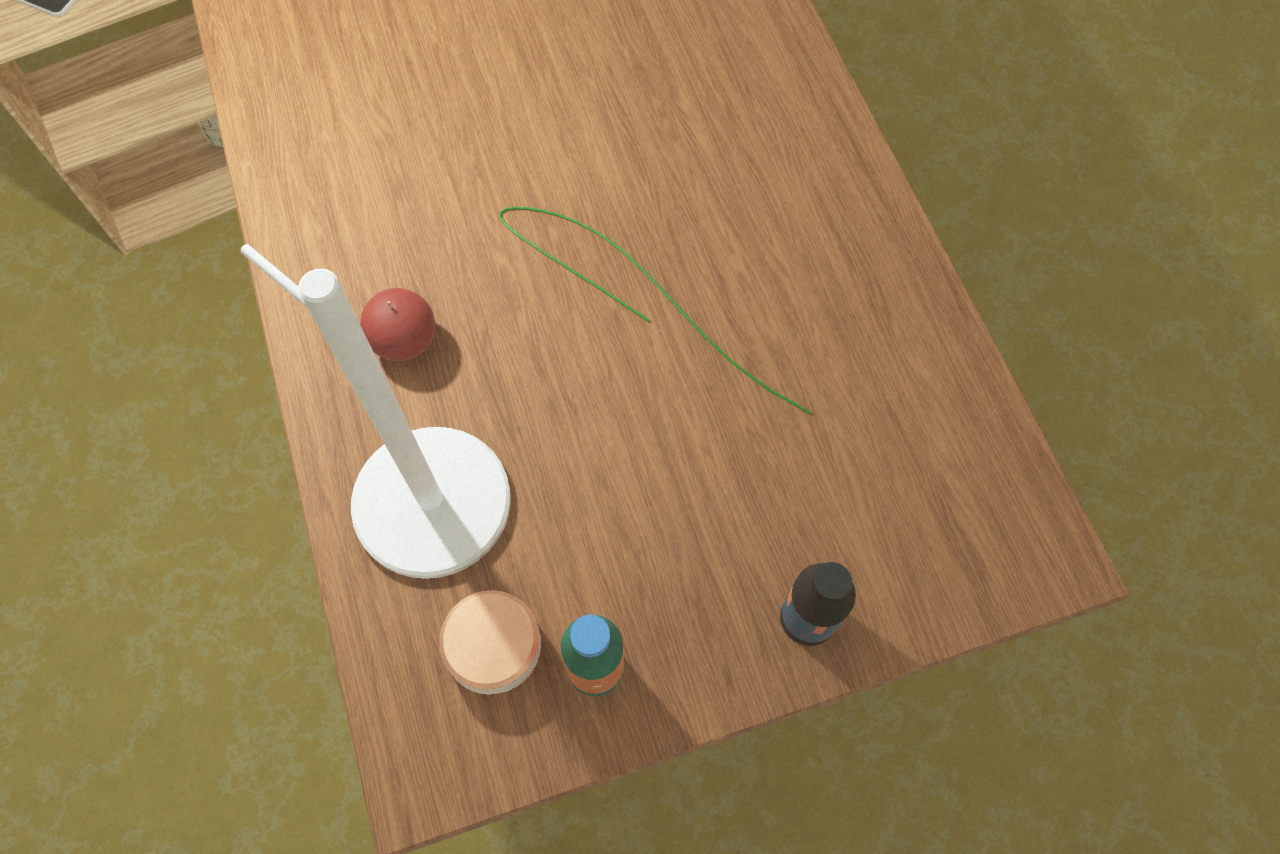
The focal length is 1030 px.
Camera distance of the can located at (490, 642) (centimeters)?
88.2

How far from the spot at pixel (506, 672) is the can located at (490, 642) (centimeters)?
2.9

How far away does the spot at pixel (615, 614) sit from the point where this was shot (centimeters)?
92.8

Work out how far the spot at pixel (927, 223) is from the camera's viewpoint. In centimeters, please.
110.0

Distance to the spot at pixel (379, 463) exceeds distance to the bottle located at (818, 603) by how much (centimeters)?
14.3

